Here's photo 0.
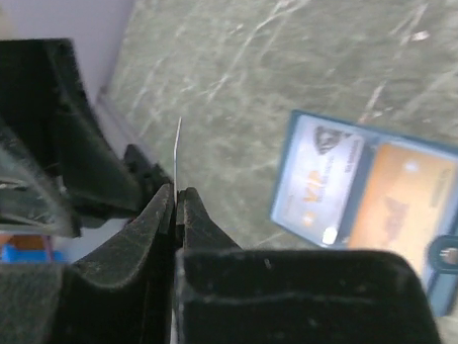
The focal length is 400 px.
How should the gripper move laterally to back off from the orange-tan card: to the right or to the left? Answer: left
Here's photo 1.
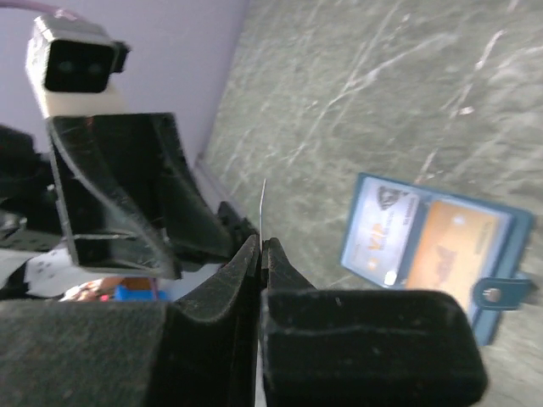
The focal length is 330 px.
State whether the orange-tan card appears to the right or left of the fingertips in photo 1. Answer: right
